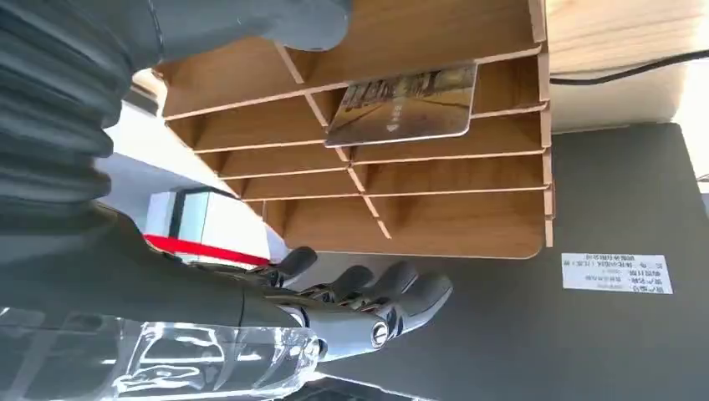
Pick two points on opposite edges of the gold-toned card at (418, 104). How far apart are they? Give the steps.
Real size ≈ 5.6 cm
Edge pixels: (336, 112), (473, 99)
Size in the image = √((473 - 336)² + (112 - 99)²) = 138 px
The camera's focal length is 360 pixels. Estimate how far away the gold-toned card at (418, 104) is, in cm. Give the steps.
Depth = focal length · real size / size in the image = 360 · 5.6 / 138 = 14.6 cm
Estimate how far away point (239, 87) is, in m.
0.19
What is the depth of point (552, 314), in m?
0.27
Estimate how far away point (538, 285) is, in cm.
28.3
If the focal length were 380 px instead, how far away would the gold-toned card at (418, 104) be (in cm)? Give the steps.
Depth = focal length · real size / size in the image = 380 · 5.6 / 138 = 15.4 cm
